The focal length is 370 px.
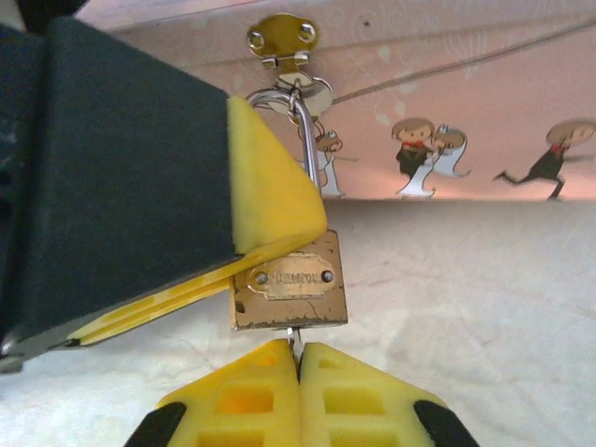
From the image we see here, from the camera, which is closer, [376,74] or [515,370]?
[376,74]

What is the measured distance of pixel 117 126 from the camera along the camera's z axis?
6.4 centimetres

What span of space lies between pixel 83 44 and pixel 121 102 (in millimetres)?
13

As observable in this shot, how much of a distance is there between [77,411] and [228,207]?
0.161 m

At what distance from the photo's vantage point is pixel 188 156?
0.067 meters

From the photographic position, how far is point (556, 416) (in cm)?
12.2

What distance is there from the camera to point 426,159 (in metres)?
0.133

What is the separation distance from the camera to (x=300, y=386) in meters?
0.069

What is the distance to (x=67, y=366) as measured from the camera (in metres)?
0.182

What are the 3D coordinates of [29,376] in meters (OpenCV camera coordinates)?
(-0.135, 0.077, 0.184)

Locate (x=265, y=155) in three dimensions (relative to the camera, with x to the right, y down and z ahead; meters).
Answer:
(-0.006, -0.015, 0.078)

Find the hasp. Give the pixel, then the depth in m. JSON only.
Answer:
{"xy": [281, 39], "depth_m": 0.110}

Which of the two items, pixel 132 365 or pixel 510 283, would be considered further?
pixel 132 365

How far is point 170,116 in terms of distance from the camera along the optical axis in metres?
0.068

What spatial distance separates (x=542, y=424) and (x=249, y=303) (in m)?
0.111

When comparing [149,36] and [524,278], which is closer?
[149,36]

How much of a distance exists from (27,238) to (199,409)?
0.128 feet

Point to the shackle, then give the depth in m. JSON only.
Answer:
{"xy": [307, 140], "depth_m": 0.116}

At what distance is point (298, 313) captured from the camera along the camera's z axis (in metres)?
0.089
